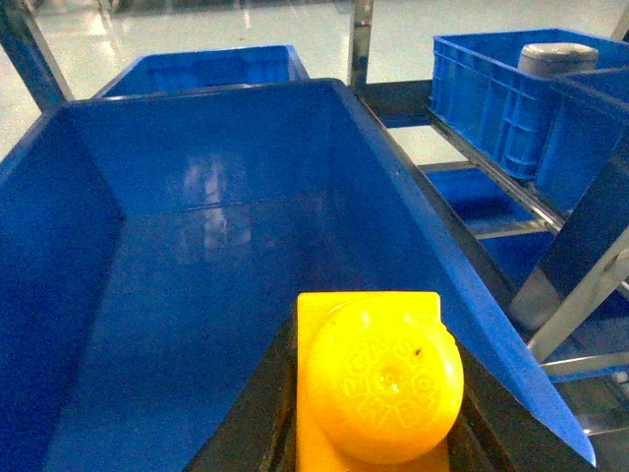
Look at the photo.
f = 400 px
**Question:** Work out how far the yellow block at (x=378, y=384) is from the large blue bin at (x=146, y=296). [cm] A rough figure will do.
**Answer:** About 46 cm, straight-line.

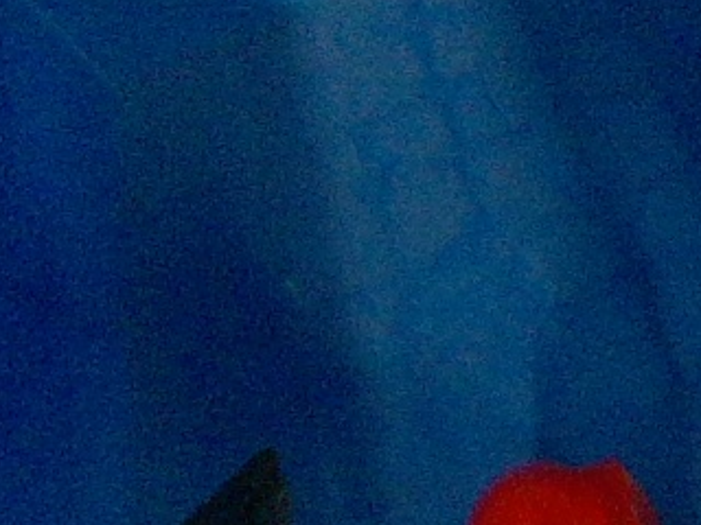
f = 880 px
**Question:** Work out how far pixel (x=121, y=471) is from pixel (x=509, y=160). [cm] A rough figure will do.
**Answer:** About 15 cm, straight-line.

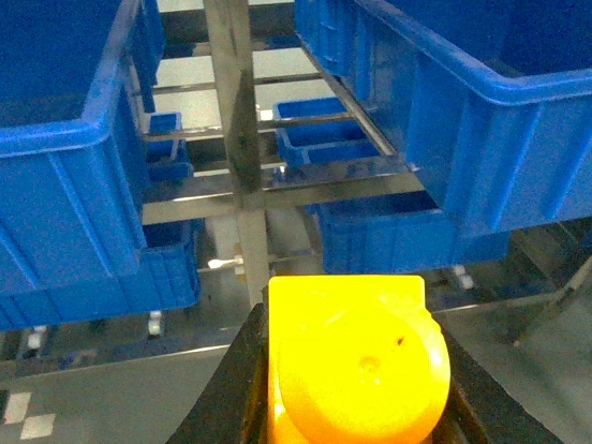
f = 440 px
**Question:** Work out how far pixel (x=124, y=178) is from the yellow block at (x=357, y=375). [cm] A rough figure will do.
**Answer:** About 36 cm, straight-line.

